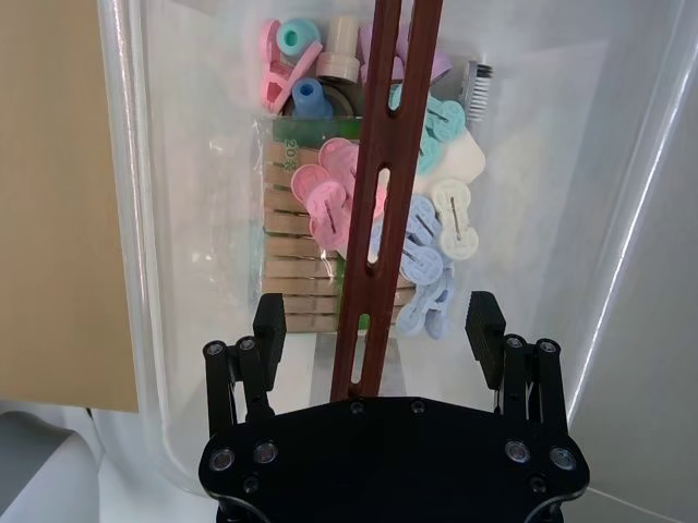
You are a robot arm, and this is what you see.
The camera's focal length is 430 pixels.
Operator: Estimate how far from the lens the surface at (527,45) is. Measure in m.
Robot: 0.288m
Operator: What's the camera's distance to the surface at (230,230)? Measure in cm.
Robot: 33.4cm
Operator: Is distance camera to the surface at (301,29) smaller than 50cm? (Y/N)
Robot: Y
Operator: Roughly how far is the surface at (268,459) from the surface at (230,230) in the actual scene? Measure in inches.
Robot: 9.8in
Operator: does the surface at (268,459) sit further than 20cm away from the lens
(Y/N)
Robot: N
